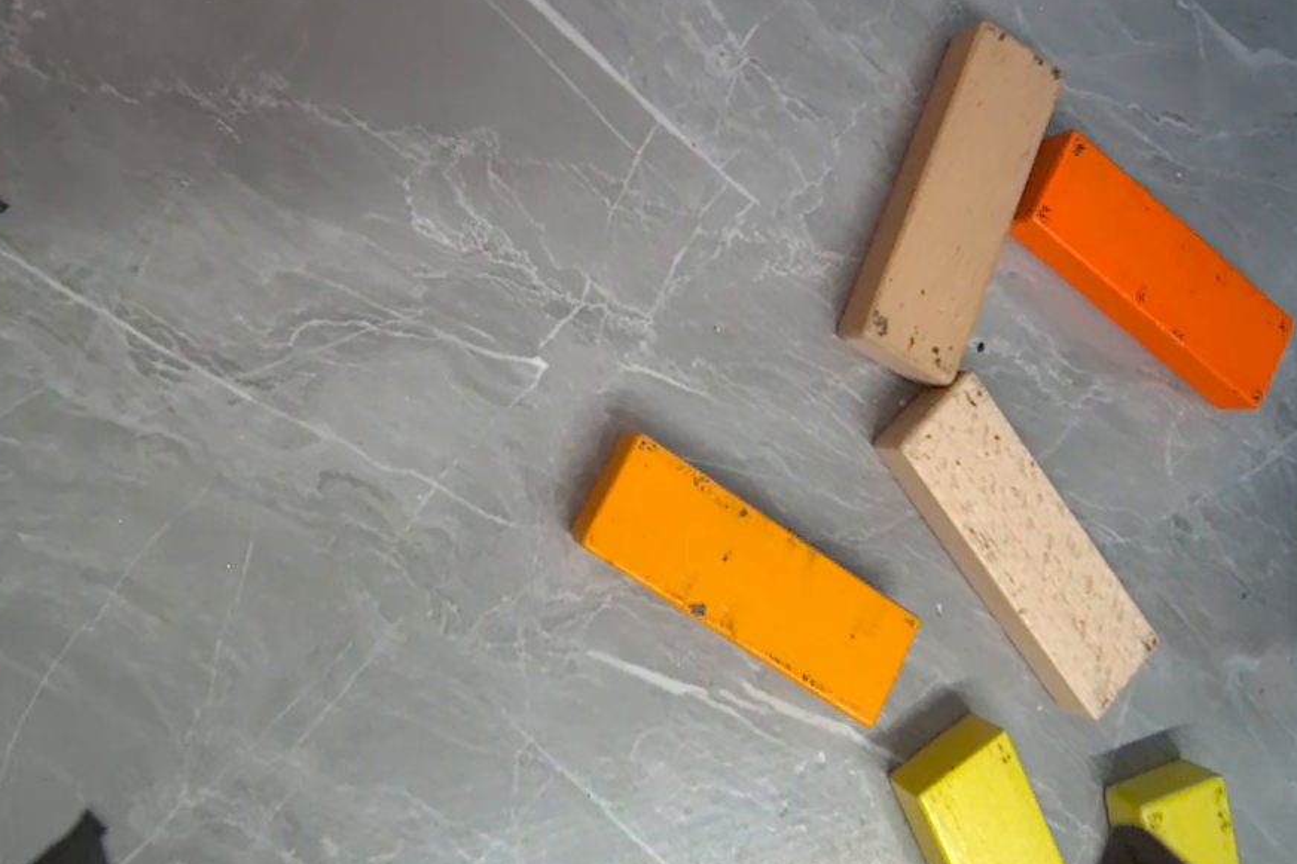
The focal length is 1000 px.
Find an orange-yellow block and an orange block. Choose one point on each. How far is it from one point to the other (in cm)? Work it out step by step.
Orange-yellow block: at (658, 525), depth ≈ 23.1 cm
Orange block: at (1093, 228), depth ≈ 27.0 cm
Difference in the image plane ≈ 13.8 cm
Depth difference = 27.0 - 23.1 = 3.9 cm
Total distance = √(difference in the image plane² + depth difference²) = √(13.8² + 3.9²) = 14.3 cm
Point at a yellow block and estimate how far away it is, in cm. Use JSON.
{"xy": [964, 785], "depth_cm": 24.7}
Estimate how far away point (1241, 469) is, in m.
0.295
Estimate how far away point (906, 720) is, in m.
0.259
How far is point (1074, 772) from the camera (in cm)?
27.1
